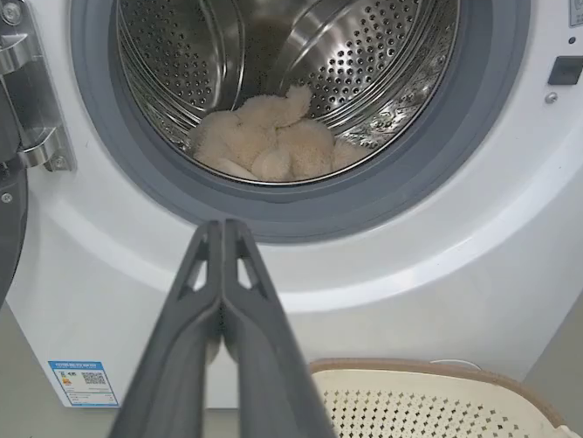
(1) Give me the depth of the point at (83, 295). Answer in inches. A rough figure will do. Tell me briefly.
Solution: The distance from the camera to the point at (83, 295) is 18 inches.
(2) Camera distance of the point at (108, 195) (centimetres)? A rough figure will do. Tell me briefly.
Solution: Measured from the camera, the point at (108, 195) is 40 centimetres away.
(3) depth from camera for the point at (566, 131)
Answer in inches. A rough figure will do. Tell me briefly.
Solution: The point at (566, 131) sits 15 inches from the camera.
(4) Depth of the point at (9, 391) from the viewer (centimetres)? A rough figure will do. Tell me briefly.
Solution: The point at (9, 391) sits 61 centimetres from the camera.
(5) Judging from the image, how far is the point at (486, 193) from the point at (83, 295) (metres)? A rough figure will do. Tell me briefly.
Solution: Between the point at (486, 193) and the point at (83, 295), the distance is 0.42 metres.
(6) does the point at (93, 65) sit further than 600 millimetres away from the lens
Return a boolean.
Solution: false
